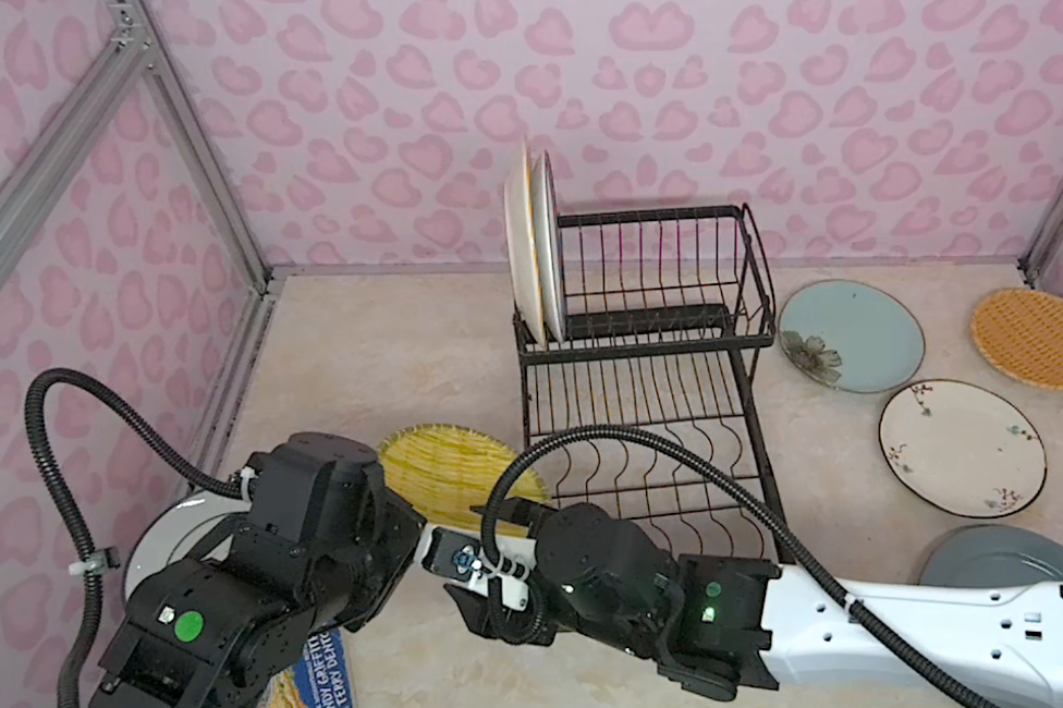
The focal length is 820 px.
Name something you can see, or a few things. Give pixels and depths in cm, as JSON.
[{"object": "star plate yellow rim", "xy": [520, 202], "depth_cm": 72.5}, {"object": "white plate orange sunburst", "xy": [554, 289], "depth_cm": 92.7}, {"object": "white plate small drawings", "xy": [956, 446], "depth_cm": 102.4}, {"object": "orange woven tray", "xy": [1042, 340], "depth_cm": 112.7}, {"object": "pale blue flower plate", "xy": [855, 337], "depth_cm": 113.2}]
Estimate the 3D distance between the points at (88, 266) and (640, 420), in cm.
65.0
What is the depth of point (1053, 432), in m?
1.04
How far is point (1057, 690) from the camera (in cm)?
43.1
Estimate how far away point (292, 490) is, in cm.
48.0
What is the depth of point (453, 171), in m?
1.13
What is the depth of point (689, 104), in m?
1.06
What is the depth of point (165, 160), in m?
1.03
